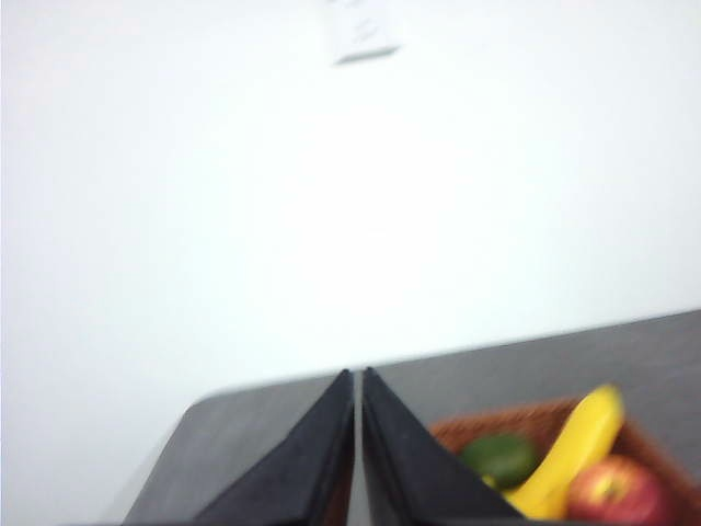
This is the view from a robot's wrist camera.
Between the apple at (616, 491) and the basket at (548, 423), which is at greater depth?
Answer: the basket
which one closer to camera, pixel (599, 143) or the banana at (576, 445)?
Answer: the banana at (576, 445)
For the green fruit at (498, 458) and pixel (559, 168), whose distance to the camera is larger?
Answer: pixel (559, 168)
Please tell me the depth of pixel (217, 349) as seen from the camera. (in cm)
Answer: 76.1 centimeters
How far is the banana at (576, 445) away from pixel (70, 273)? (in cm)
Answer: 68.6 centimeters
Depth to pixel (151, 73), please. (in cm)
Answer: 66.8 centimeters
